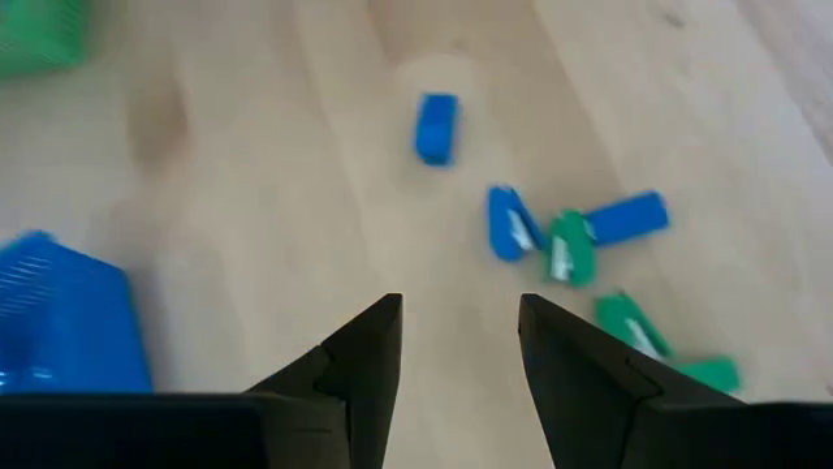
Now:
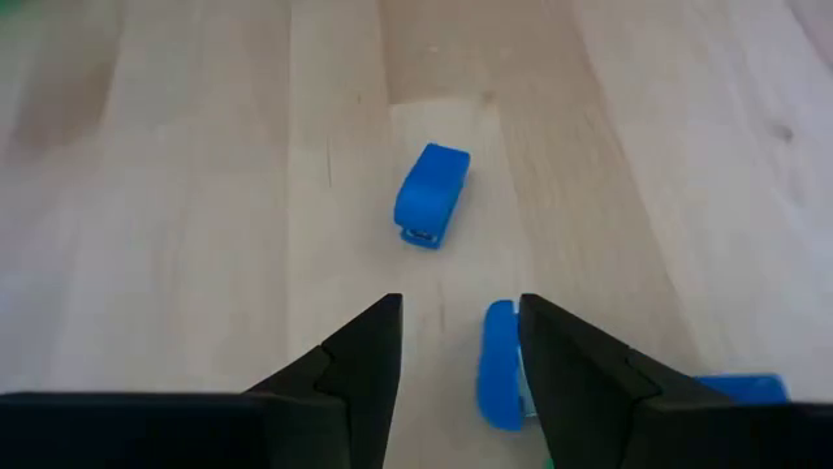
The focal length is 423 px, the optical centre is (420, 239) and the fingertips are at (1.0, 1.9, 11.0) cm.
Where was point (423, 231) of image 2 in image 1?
[437, 157]
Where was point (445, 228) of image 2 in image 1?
[450, 152]
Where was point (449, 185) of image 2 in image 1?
[447, 121]
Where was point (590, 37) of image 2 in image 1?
out of view
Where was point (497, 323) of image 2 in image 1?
[496, 204]
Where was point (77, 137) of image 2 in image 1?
[178, 144]
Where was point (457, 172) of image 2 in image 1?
[451, 111]
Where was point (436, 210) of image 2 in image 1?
[442, 141]
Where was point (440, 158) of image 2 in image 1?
[438, 104]
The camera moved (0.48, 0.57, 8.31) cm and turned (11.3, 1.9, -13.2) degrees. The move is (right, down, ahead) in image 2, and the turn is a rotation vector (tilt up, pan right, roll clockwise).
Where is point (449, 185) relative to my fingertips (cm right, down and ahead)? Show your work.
Same point in image 1: (447, 121)
Lens distortion: small
With the camera's turn undone = (447, 121) rotated by (-11.3, -1.9, 13.2) degrees = (448, 214)
Shift in y = 214 − 185 = 29 px
Pixels from centre = 214 − 239 = -25 px
Depth = (focal length × move down − pixels from centre × move ahead) ÷ shift = (423 × 0.57 − (-25) × 8.31) ÷ 29 = (241.11 − (-207.75)) ÷ 29 = 448.86 ÷ 29 = 15.5 cm
Right of the camera = (x − centre x) × depth ÷ focal length = (449 − 420) × 15.5 ÷ 423 = 1.1 cm
Down from the camera = (y − centre y) × depth ÷ focal length = (185 − 239) × 15.5 ÷ 423 = -2.0 cm
From the fingertips = (right, down, depth) − fingertips = (1.1, -2.0, 15.5) − (1.0, 1.9, 11.0) = (0.1, -3.9, 4.5) cm
If I closed now, would that point be between the fingertips? no
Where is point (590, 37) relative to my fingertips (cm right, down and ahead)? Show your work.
Same point in image 1: out of view, so can't triangulate
Depth ≈ 19.7 cm
Right of the camera = (x − centre x) × depth ÷ focal length = (590 − 420) × 19.7 ÷ 423 = 7.9 cm
Down from the camera = (y − centre y) × depth ÷ focal length = (37 − 239) × 19.7 ÷ 423 = -9.4 cm
From the fingertips = (right, down, depth) − fingertips = (7.9, -9.4, 19.7) − (1.0, 1.9, 11.0) = (6.9, -11.3, 8.7) cm
If I closed now, would that point be between the fingertips? no
